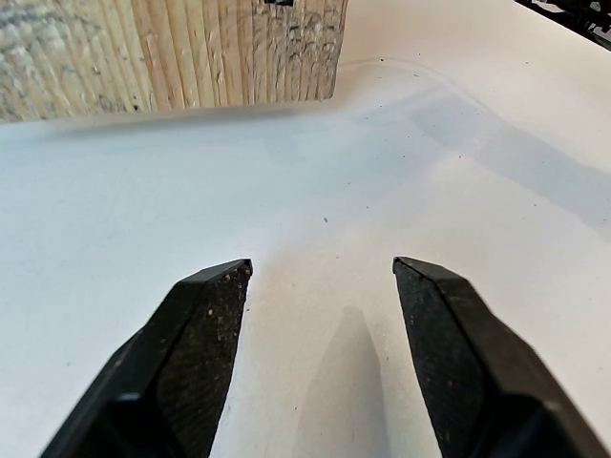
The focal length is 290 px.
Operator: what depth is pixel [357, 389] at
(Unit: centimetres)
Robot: 10.3 centimeters
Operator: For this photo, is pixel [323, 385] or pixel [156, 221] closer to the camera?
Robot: pixel [323, 385]
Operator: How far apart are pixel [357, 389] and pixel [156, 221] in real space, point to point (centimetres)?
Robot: 10.9 centimeters
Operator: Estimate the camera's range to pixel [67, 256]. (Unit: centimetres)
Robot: 11.5 centimeters
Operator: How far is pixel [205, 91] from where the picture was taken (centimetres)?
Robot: 14.9 centimeters
